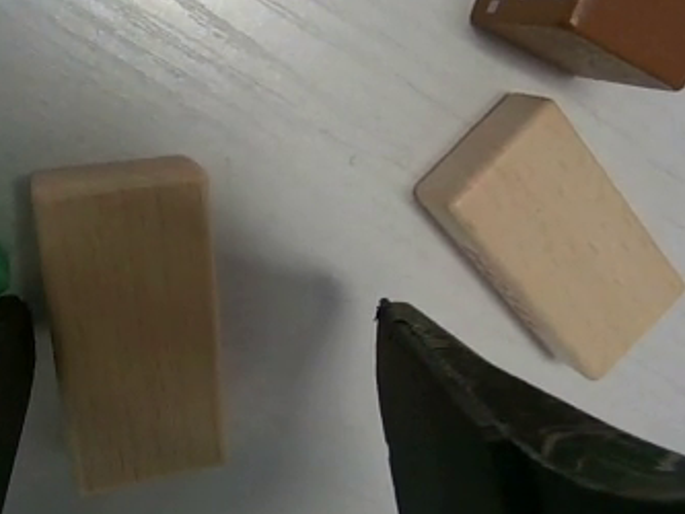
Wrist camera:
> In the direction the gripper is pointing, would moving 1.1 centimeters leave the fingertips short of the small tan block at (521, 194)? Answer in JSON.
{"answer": true}
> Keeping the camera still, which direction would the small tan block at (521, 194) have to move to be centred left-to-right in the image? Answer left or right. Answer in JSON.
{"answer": "left"}
